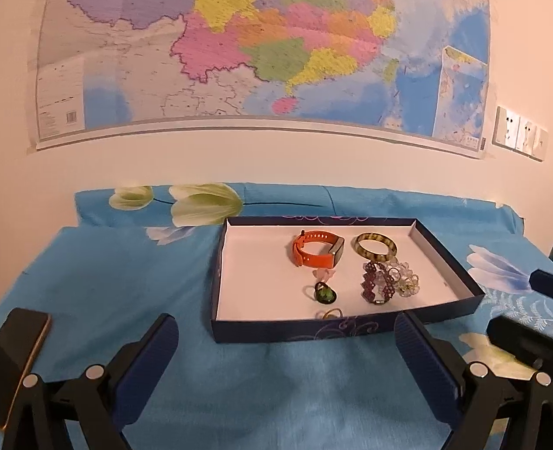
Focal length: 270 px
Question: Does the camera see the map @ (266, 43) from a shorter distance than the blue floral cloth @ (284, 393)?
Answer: nope

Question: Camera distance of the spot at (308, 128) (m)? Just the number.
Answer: 0.413

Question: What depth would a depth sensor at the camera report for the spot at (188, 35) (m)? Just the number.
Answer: 0.325

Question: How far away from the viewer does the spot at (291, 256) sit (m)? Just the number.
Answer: 0.337

